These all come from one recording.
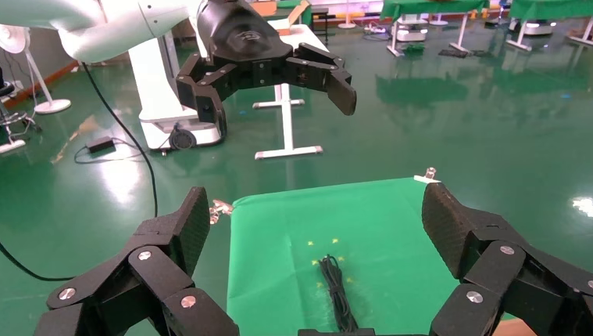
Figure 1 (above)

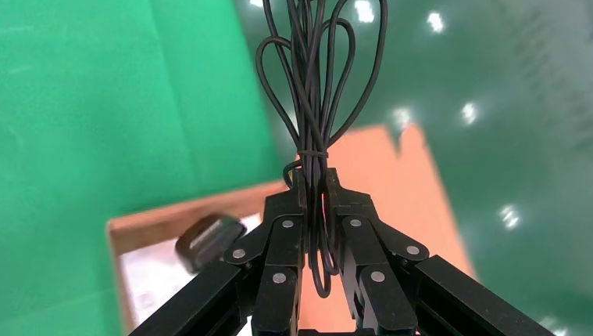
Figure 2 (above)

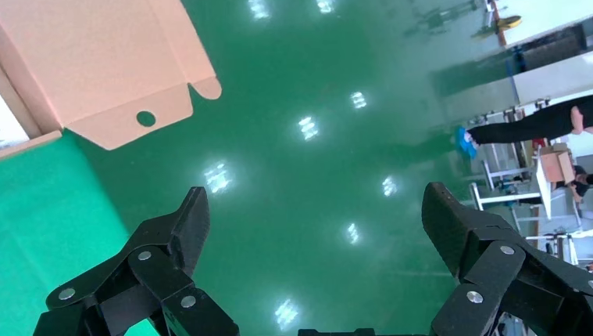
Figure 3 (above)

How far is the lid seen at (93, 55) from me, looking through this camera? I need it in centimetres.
39.1 centimetres
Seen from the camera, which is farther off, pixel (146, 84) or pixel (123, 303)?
pixel (146, 84)
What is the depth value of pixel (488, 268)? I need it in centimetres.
8.9 centimetres
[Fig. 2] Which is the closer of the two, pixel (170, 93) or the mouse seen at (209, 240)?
the mouse seen at (209, 240)
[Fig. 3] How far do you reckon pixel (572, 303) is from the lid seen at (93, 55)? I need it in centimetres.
46.0 centimetres
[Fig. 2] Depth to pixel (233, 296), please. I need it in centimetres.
9.1 centimetres
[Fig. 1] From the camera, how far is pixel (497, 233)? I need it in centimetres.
11.0 centimetres
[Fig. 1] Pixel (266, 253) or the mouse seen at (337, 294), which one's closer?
the mouse seen at (337, 294)
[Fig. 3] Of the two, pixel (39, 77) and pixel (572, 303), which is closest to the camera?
pixel (572, 303)
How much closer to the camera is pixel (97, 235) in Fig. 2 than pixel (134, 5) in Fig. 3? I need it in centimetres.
12.8 centimetres
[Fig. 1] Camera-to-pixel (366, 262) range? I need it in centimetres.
75.9 centimetres
